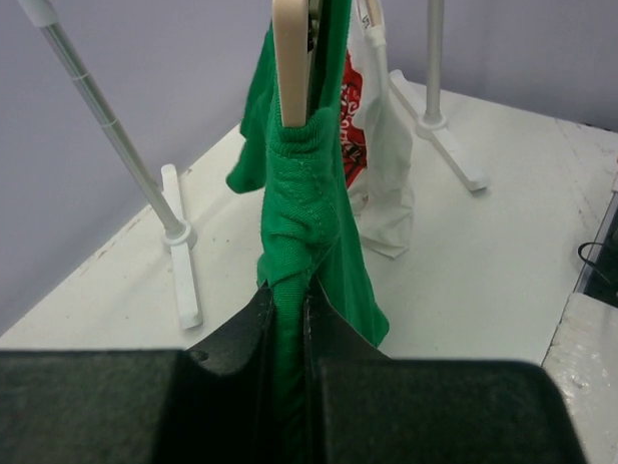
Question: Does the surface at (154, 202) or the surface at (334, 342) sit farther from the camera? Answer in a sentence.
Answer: When the surface at (154, 202) and the surface at (334, 342) are compared by camera distance, the farther is the surface at (154, 202).

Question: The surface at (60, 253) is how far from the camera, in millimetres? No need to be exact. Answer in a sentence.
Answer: In this image, the depth of the surface at (60, 253) is roughly 705 millimetres.

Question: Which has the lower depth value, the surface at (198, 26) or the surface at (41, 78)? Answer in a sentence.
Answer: Between the surface at (198, 26) and the surface at (41, 78), the one more in the foreground is the surface at (41, 78).

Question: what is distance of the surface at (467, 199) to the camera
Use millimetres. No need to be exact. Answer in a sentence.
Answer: The z-distance from the camera to the surface at (467, 199) is 646 millimetres.

